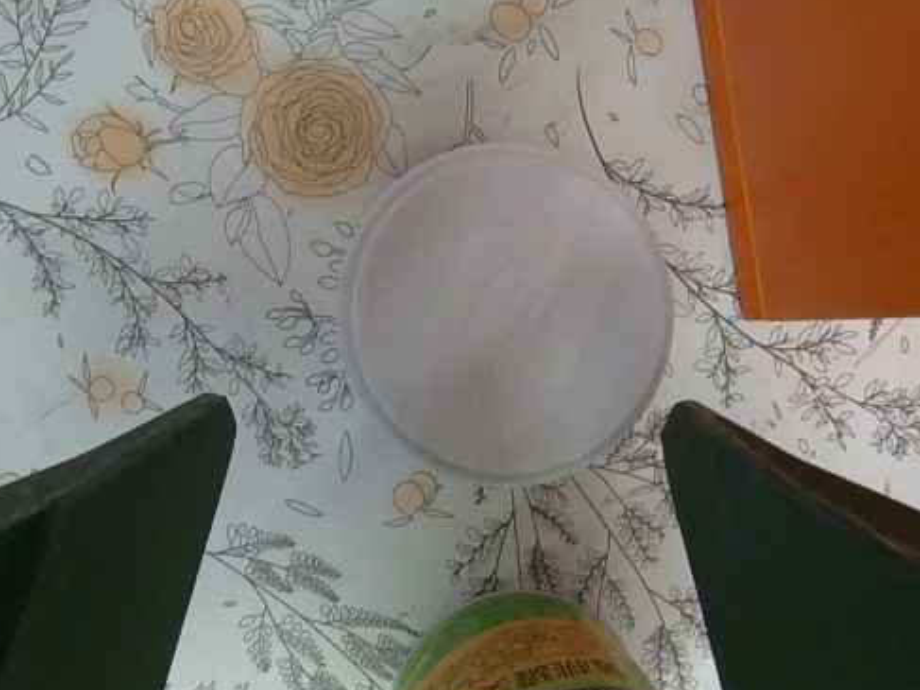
I need the width of the translucent white lid at column 505, row 297.
[1] 1.3 inches
[2] 2.5 inches
[3] 4.7 inches
[4] 8.9 inches

2

